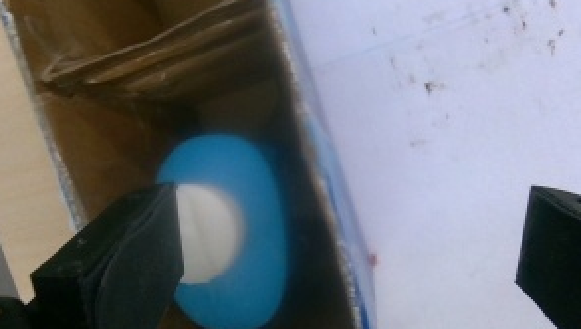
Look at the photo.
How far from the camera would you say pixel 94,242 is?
About 2.9 in

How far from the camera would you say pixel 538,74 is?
About 11.9 in

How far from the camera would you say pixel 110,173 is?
About 7.9 in

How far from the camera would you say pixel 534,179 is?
About 12.0 in

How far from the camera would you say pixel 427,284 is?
About 12.6 in

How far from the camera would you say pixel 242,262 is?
About 6.3 in

